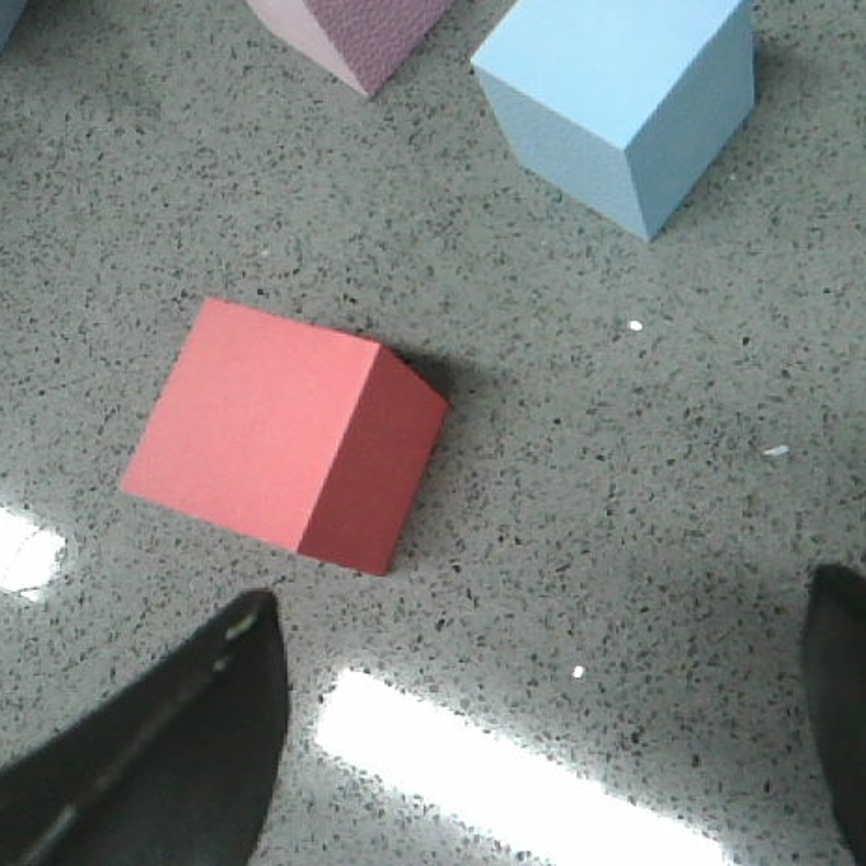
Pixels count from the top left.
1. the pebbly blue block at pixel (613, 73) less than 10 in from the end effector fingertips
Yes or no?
Yes
